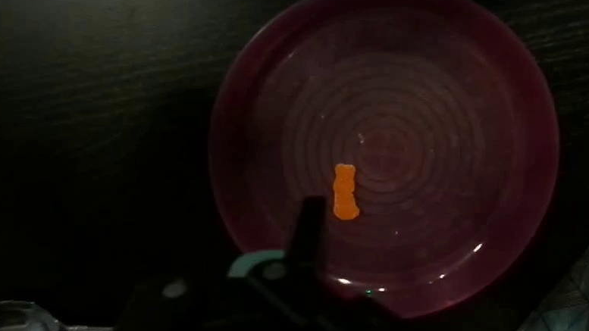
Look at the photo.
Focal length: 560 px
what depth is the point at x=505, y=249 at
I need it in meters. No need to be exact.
The point at x=505, y=249 sits about 0.30 m away.

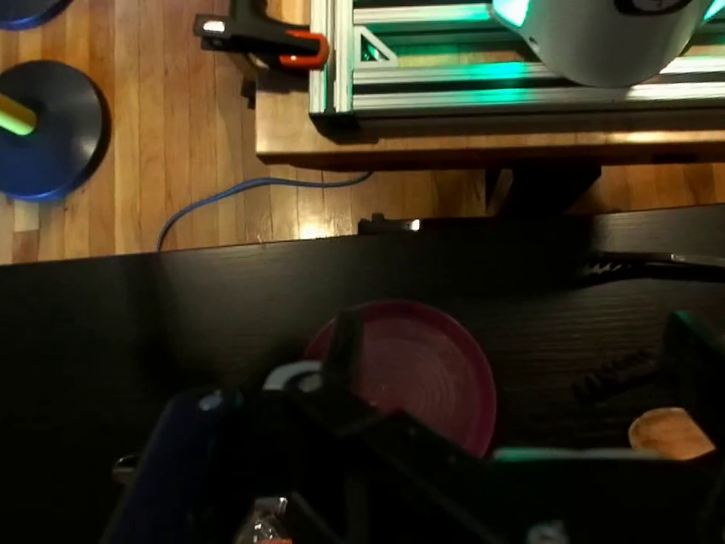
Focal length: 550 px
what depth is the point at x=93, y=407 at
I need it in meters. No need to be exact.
The point at x=93, y=407 sits about 0.56 m away.

